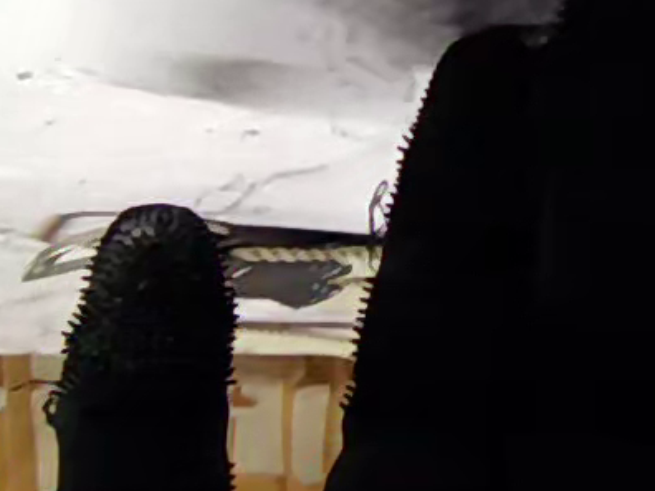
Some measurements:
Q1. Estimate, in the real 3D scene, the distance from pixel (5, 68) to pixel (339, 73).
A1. 46 millimeters

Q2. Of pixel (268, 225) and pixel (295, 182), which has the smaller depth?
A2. pixel (295, 182)

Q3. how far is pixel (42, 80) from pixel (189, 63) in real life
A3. 22 millimeters

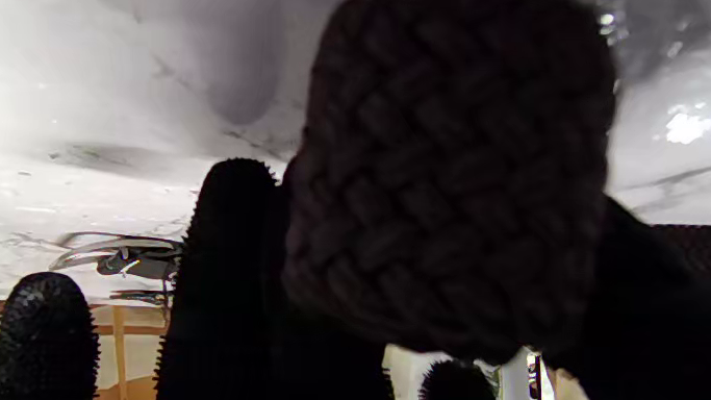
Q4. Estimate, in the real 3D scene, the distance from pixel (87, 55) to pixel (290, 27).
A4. 30 millimeters

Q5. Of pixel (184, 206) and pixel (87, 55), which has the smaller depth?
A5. pixel (87, 55)

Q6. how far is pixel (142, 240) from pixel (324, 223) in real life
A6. 166 millimeters

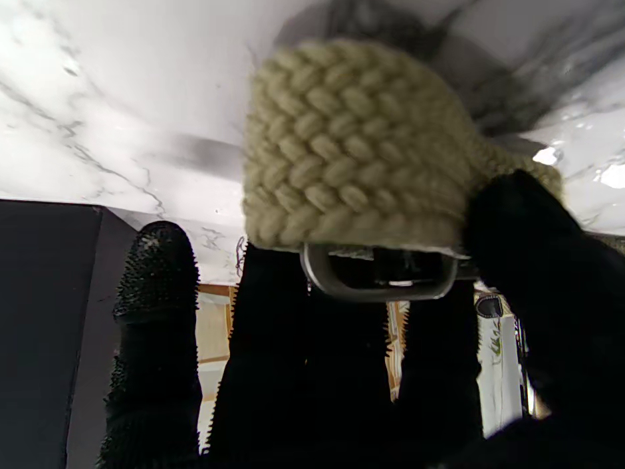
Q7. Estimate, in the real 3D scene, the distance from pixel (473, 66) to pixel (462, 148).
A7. 17 millimeters

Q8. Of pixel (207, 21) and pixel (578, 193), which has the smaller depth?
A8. pixel (207, 21)

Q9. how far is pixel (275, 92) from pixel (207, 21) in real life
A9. 17 millimeters

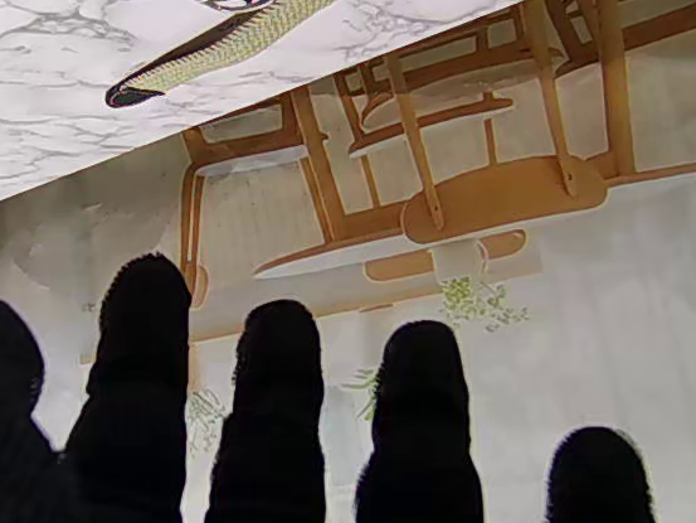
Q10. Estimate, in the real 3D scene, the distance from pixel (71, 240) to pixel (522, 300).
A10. 499 millimeters

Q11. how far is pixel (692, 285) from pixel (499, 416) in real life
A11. 194 millimeters

